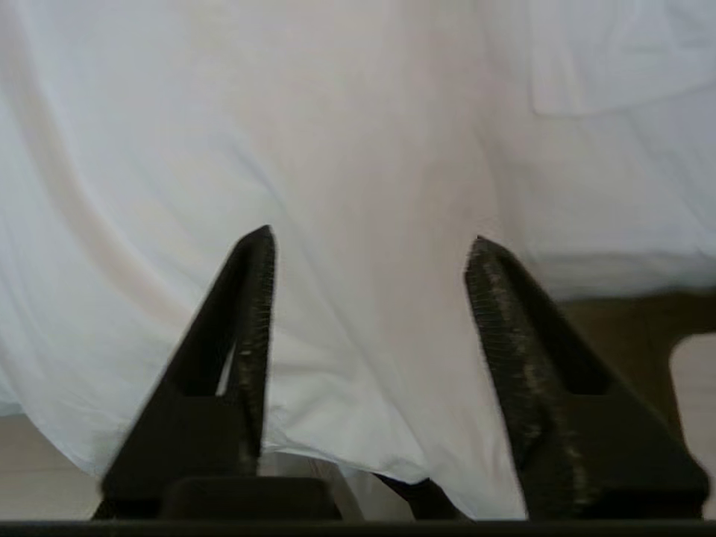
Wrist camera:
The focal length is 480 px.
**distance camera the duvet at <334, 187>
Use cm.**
22.9 cm

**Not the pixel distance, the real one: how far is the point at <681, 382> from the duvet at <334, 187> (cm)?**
24.7 cm

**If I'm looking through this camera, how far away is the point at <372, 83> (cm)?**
21.6 cm

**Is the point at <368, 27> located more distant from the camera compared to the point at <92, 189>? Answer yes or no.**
no

